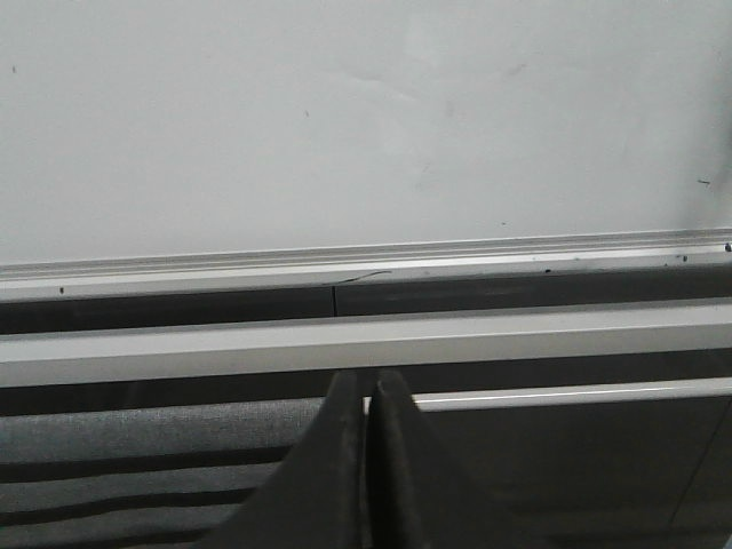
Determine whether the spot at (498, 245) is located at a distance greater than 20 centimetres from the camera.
Yes
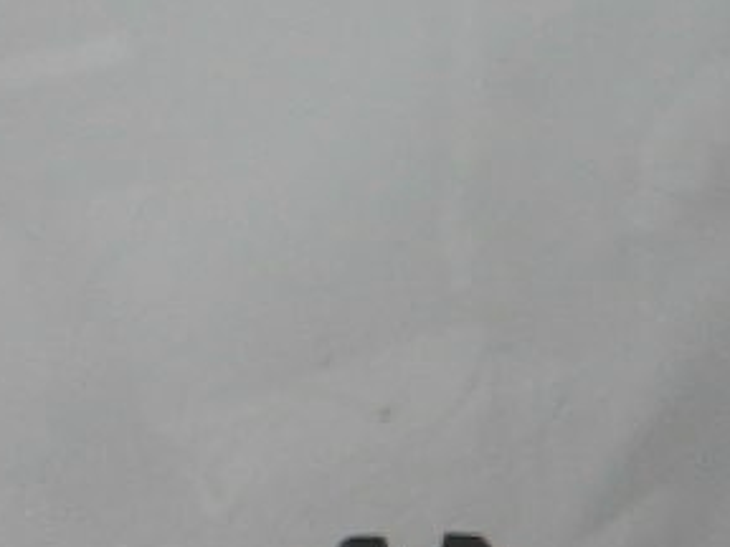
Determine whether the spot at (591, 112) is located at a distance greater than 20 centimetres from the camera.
Yes
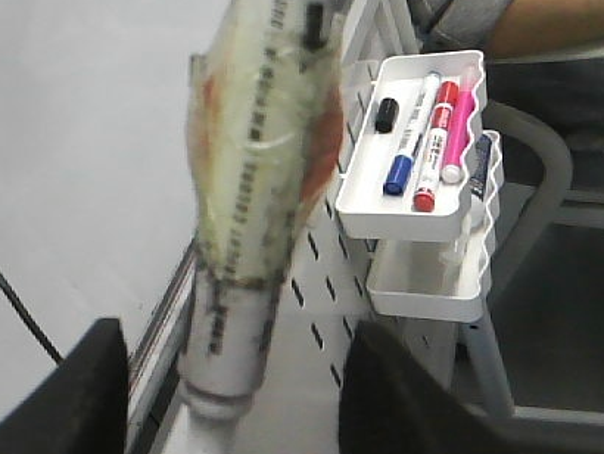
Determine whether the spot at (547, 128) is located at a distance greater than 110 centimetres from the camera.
No
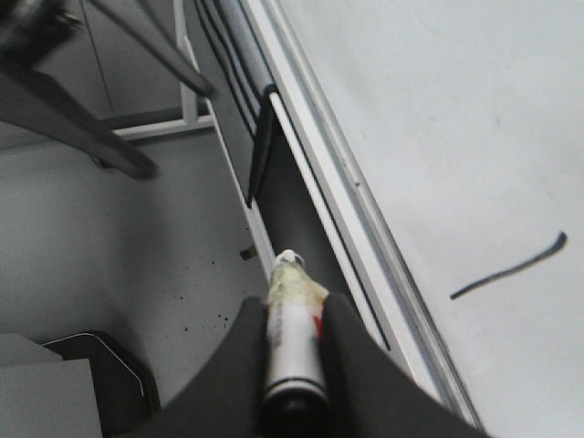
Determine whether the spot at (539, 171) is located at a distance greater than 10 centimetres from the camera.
Yes
